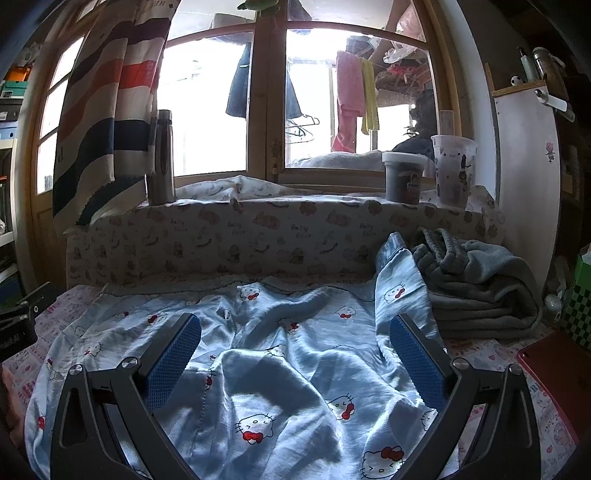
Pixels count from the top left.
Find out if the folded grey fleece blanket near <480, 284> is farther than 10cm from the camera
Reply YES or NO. YES.
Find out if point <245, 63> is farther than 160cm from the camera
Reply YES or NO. NO.
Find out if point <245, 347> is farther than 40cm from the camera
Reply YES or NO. NO.
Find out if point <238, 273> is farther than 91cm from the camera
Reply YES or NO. NO.
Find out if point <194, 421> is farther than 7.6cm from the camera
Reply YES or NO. YES.
